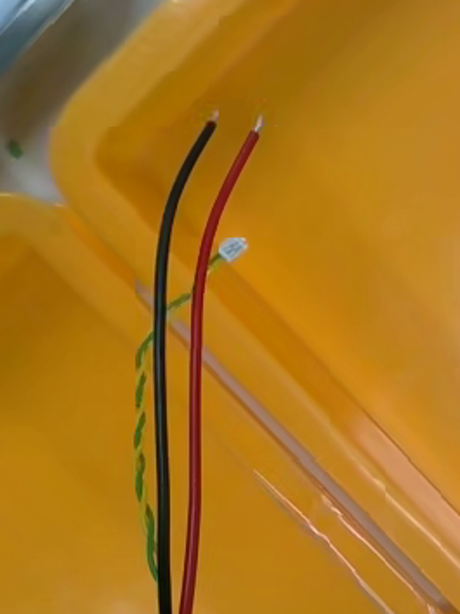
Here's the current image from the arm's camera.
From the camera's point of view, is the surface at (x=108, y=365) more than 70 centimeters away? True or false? False.
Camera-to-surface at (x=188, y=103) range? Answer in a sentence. From the lens, the surface at (x=188, y=103) is about 28.3 centimeters away.
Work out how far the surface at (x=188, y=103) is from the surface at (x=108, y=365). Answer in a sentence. Taking depth into account, the surface at (x=188, y=103) and the surface at (x=108, y=365) are 11.8 centimeters apart.
